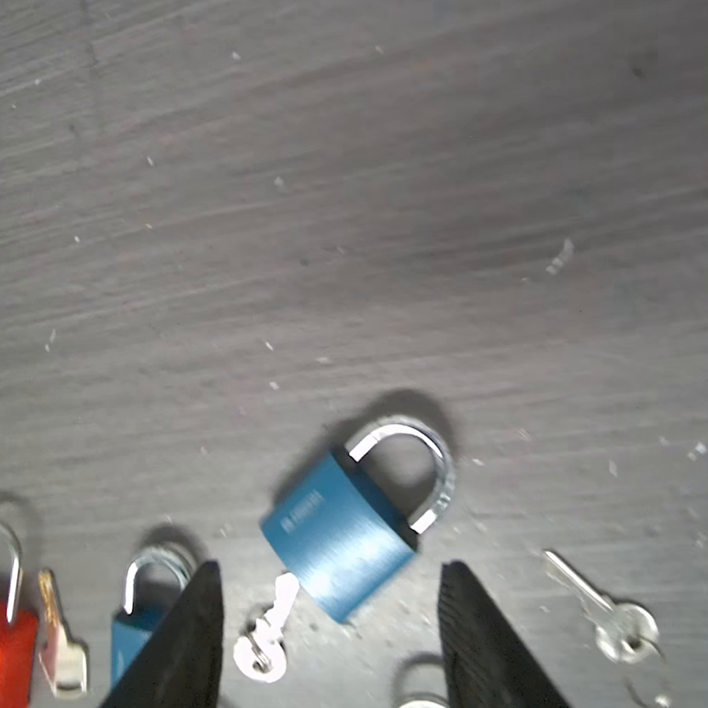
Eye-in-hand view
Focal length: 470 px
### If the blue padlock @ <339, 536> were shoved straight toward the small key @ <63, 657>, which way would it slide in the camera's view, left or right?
left

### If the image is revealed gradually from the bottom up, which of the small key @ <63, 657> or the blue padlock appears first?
the small key

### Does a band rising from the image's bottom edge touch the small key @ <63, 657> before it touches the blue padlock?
yes

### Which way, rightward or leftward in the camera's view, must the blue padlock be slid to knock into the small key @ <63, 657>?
leftward

